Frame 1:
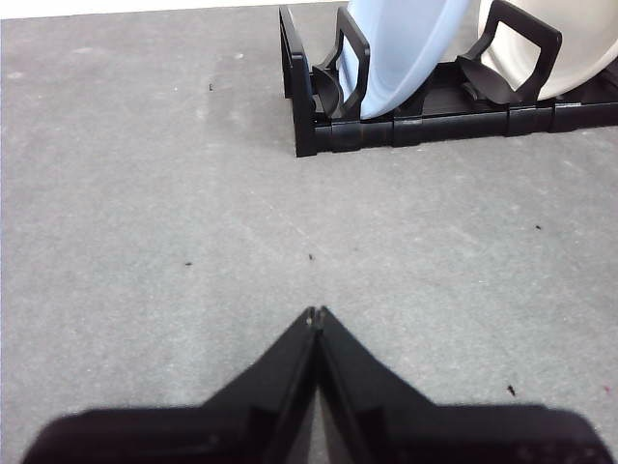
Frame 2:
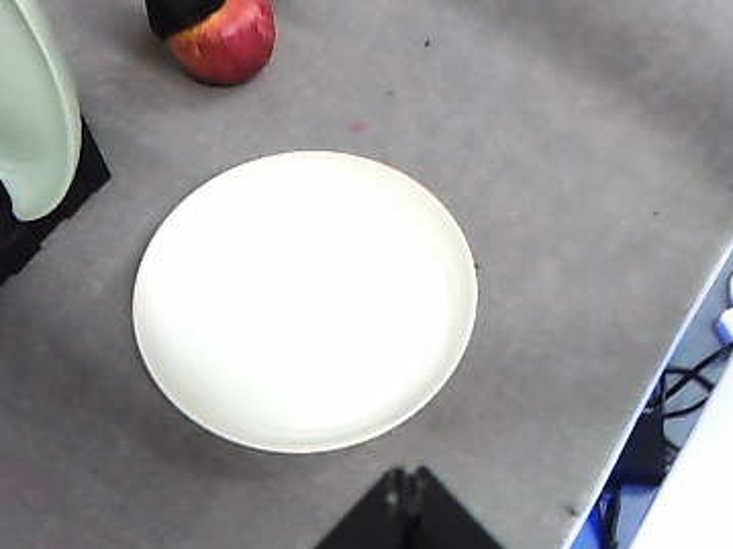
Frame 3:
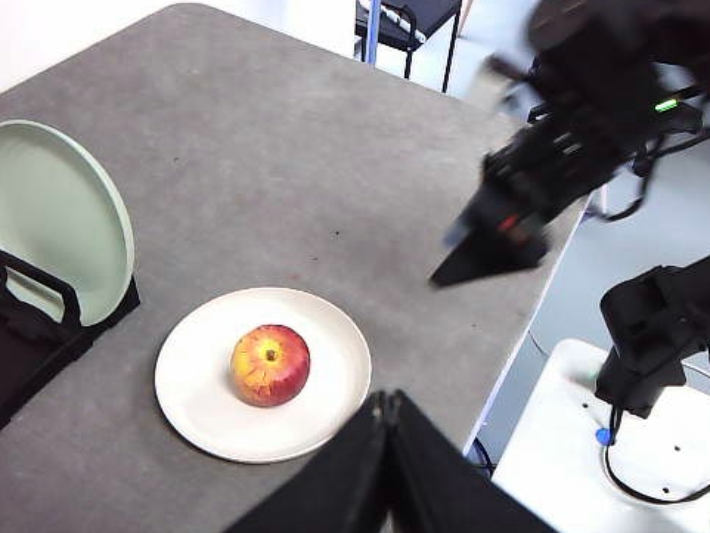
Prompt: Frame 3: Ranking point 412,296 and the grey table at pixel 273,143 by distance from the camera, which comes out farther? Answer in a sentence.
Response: The grey table at pixel 273,143 is deeper.

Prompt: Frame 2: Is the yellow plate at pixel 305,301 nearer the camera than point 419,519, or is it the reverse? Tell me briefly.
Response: Point 419,519.

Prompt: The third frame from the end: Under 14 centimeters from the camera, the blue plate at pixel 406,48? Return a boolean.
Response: False

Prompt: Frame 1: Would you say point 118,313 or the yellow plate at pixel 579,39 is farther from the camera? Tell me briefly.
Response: The yellow plate at pixel 579,39.

